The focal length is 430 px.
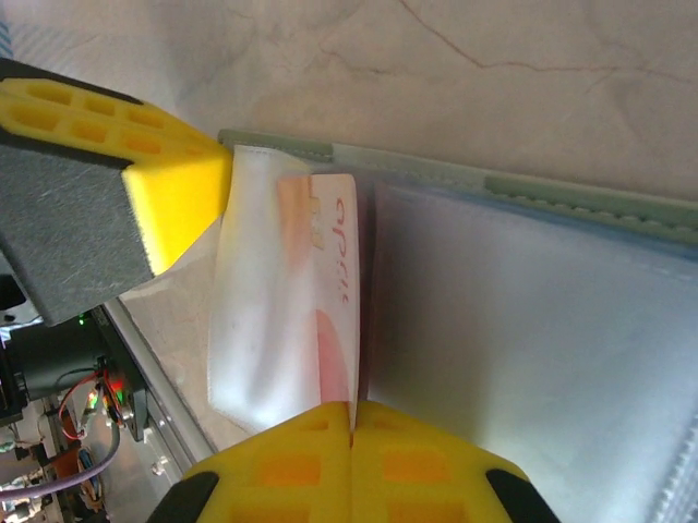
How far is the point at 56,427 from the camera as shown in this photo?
1139mm

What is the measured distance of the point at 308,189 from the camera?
0.345 feet

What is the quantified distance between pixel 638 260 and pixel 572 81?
28mm

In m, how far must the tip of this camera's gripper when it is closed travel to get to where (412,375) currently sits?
0.02

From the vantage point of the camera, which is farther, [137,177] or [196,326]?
[196,326]

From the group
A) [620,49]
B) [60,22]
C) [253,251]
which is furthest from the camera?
[60,22]

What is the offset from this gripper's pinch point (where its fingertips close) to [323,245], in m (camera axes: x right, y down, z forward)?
(-0.006, -0.039, 0.006)

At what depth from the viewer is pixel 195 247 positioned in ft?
0.62

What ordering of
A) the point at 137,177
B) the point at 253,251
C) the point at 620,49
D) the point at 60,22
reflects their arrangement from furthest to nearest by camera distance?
the point at 60,22
the point at 253,251
the point at 137,177
the point at 620,49

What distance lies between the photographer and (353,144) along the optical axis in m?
0.10

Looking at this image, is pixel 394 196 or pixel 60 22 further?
pixel 60 22

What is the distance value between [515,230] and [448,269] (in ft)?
0.05

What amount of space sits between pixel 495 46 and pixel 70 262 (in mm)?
112

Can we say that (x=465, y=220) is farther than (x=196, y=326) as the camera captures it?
No

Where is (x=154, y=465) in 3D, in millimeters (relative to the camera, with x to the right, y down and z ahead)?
(-148, 158, 331)

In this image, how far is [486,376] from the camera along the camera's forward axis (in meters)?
0.08

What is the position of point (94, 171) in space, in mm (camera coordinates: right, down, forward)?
(-59, -22, 101)

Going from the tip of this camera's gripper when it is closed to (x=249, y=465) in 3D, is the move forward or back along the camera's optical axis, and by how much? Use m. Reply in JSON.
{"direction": "back", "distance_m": 0.027}

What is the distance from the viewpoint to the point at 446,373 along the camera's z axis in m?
0.09

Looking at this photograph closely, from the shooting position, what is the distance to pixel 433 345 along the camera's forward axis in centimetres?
9.3

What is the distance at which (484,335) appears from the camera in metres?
0.08

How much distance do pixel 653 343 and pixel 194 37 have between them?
0.515 ft

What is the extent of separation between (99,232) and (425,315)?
8.5 centimetres

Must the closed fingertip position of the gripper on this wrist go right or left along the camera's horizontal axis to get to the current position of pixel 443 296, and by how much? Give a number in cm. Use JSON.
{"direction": "right", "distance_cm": 1.9}

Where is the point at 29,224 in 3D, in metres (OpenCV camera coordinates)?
(-0.076, -0.009, 0.103)

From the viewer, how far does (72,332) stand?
1.171 feet

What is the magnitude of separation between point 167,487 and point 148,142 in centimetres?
30.9
